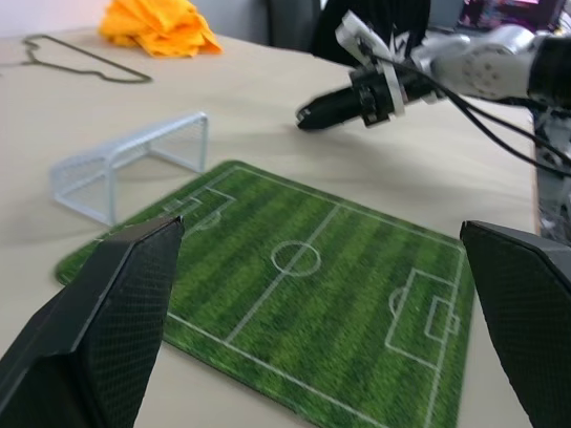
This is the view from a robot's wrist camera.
Question: Tell me how far into the scene the surface at (389, 375) sits, measured from the camera.
Answer: About 208 mm.

Question: What distance separates the surface at (290, 392) from the camera?
Answer: Around 194 mm.

Question: Give me the range from the camera to the surface at (201, 210).
Answer: Around 316 mm.

Question: camera to the surface at (427, 318) distance pls
Answer: Depth: 246 mm.

Question: Quick one: depth of the surface at (51, 222)?
Answer: The camera is 284 mm from the surface at (51, 222).

Question: Relative to the camera, is the surface at (15, 308) nearer than the surface at (267, 144)? Yes or no?
Answer: yes

